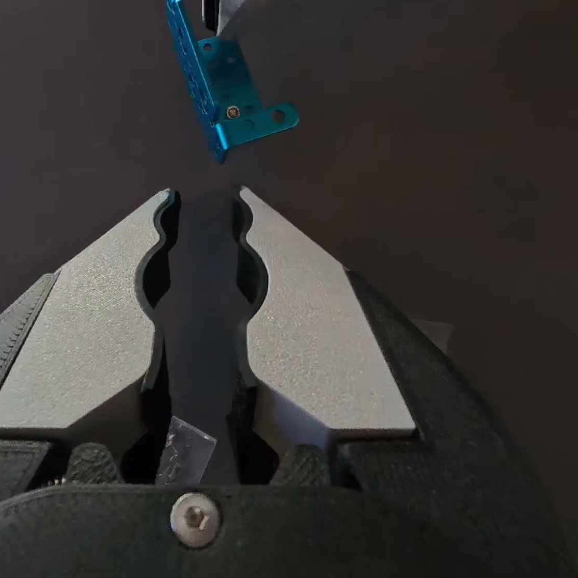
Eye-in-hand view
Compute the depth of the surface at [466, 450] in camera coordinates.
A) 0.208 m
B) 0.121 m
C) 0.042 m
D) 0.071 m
D)
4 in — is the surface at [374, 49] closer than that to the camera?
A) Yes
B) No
B)
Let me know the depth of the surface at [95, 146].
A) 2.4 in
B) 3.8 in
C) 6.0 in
C)
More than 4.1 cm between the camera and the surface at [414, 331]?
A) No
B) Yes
B)
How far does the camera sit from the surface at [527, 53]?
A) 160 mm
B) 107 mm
A)
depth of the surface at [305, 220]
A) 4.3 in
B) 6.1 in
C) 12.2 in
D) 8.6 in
B)
